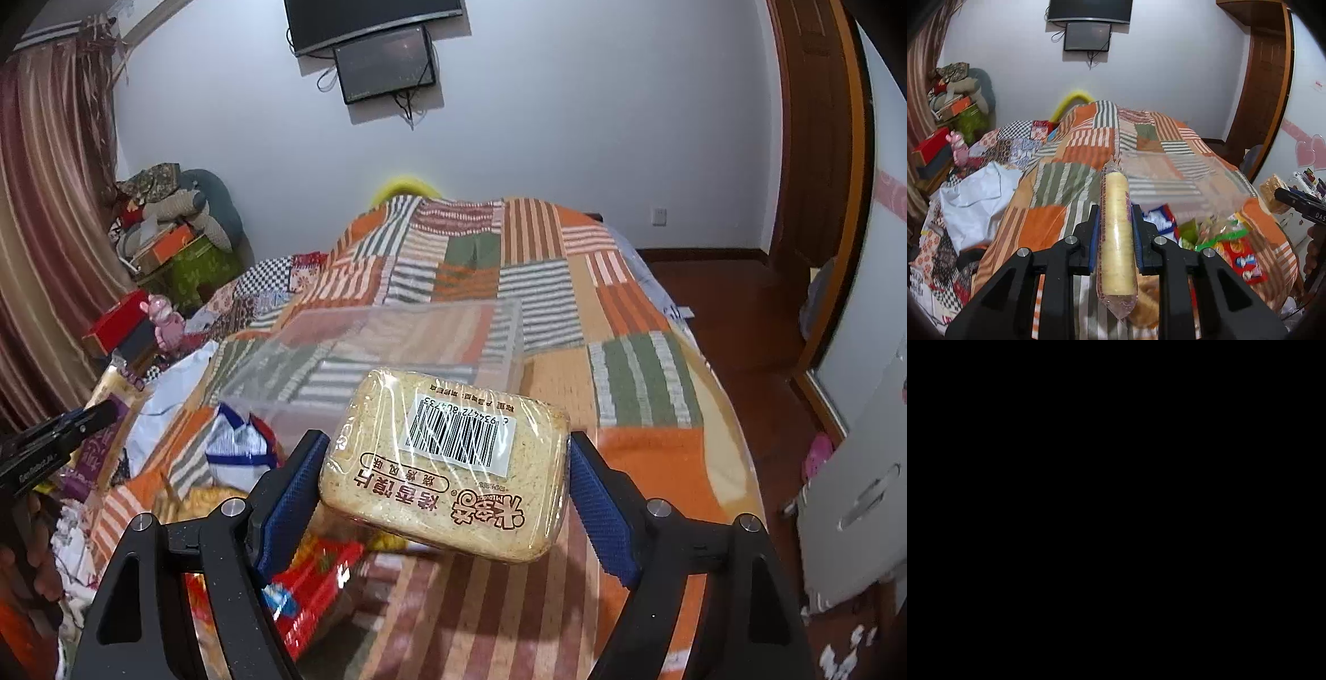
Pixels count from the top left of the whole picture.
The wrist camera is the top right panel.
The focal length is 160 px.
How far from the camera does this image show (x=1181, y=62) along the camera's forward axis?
1.336m

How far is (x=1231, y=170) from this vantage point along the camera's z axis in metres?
0.441

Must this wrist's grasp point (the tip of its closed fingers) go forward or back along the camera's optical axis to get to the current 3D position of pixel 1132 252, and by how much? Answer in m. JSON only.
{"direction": "back", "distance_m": 0.049}

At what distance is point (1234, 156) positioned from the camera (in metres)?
1.876

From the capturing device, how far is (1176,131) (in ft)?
2.400

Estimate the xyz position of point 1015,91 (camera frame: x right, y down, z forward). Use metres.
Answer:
(-0.974, -0.746, 1.188)

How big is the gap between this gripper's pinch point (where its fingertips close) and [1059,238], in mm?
154

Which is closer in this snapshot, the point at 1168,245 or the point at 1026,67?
the point at 1168,245

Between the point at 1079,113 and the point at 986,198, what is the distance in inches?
23.01

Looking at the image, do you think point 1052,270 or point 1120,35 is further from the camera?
point 1120,35

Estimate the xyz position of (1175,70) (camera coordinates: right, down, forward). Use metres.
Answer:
(0.615, -1.048, 1.388)

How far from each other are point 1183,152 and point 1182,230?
0.442 metres

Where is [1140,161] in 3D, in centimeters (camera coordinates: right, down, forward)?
(7.9, -2.6, 54.1)

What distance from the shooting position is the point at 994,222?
14.51 inches

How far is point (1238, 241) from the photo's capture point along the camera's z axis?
16.7cm

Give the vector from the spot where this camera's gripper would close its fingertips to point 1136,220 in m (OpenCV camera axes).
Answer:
(0.012, -0.003, -0.037)

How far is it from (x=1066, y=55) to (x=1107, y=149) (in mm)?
1189

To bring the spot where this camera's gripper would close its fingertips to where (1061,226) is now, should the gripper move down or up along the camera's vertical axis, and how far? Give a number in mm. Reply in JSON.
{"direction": "down", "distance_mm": 64}

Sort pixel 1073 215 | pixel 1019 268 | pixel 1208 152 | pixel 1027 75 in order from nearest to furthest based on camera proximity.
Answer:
pixel 1019 268
pixel 1073 215
pixel 1208 152
pixel 1027 75

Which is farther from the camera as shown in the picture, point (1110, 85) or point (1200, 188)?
point (1110, 85)

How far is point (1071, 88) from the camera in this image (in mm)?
1334

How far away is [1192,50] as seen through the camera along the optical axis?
1.250 metres

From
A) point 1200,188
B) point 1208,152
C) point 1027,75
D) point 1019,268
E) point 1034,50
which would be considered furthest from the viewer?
point 1027,75

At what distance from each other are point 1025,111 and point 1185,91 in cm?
173.1

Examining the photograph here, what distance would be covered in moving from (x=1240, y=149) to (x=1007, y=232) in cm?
248.4

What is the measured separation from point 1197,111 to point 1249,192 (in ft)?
5.677

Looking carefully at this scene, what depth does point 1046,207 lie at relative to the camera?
0.975 ft
